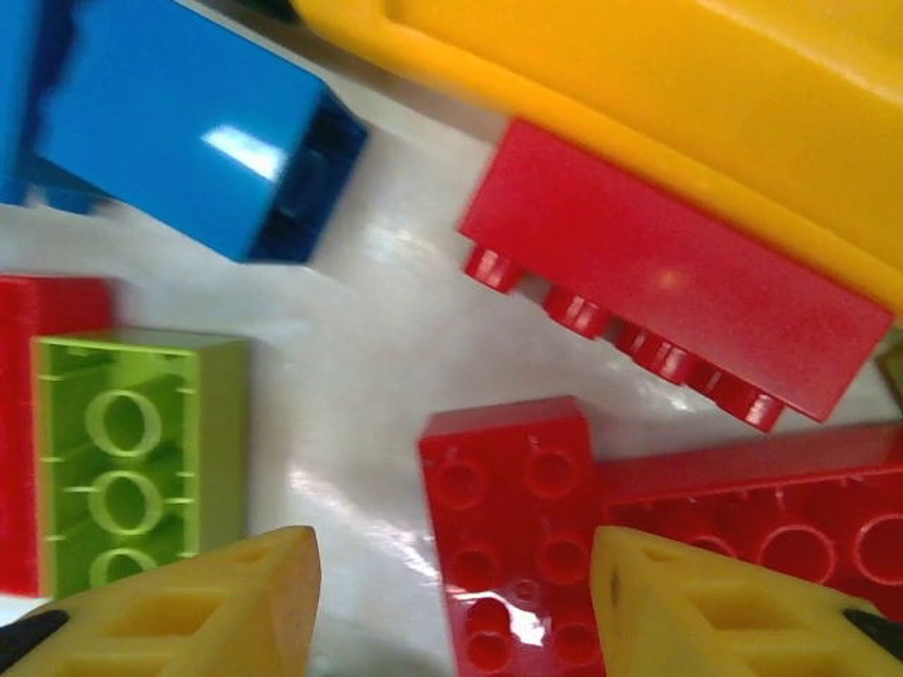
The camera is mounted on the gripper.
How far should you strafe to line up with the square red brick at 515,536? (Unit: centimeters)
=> Right: 1.1 centimeters
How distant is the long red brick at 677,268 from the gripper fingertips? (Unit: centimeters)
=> About 5.8 centimeters
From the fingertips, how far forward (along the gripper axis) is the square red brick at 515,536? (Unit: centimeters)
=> About 0.7 centimeters
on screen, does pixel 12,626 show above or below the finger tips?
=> Below
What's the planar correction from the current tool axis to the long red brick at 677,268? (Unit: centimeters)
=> Right: 3.3 centimeters, up: 4.7 centimeters
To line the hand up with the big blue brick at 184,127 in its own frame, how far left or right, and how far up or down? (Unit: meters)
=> Left: 0.043 meters, up: 0.065 meters
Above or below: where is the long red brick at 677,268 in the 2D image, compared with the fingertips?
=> Above
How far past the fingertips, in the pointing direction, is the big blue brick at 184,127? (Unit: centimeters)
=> About 2.4 centimeters
